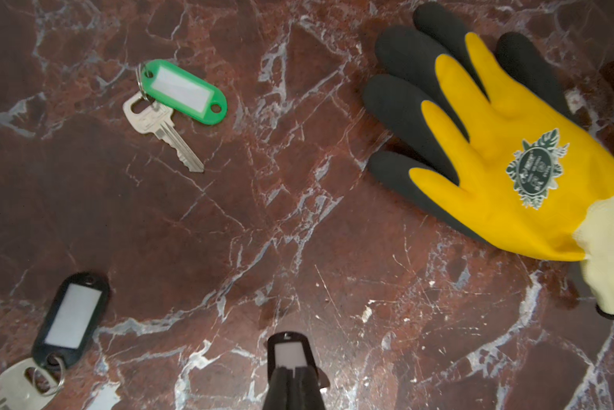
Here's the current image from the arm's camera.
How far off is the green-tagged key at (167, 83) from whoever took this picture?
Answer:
14.9 centimeters
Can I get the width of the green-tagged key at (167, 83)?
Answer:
2.2 centimeters
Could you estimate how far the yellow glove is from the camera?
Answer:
16.8 centimeters
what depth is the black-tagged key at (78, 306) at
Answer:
13.6 centimeters
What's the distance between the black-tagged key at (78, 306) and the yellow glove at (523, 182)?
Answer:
26.8 centimeters
